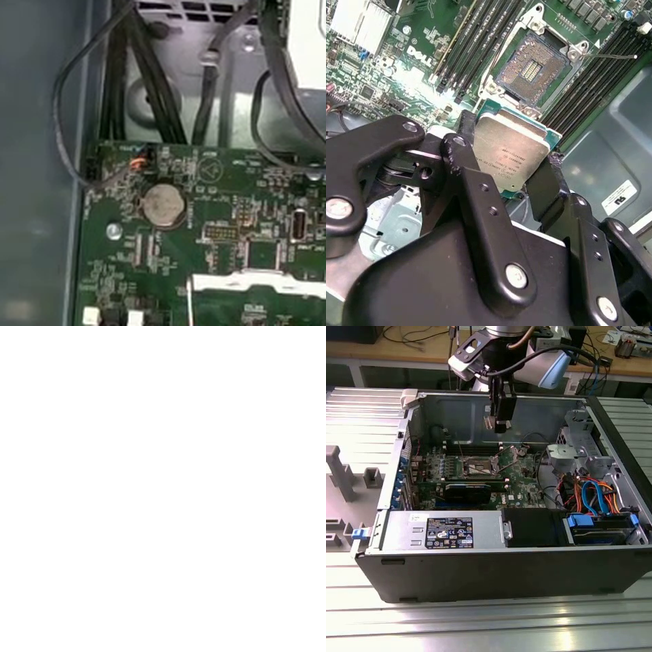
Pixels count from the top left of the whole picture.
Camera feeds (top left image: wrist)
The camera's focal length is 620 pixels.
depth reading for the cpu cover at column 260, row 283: 291 millimetres.
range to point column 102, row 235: 310 millimetres.
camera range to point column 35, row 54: 258 millimetres.
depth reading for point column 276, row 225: 295 millimetres.
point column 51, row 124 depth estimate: 277 millimetres.
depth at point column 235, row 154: 304 millimetres.
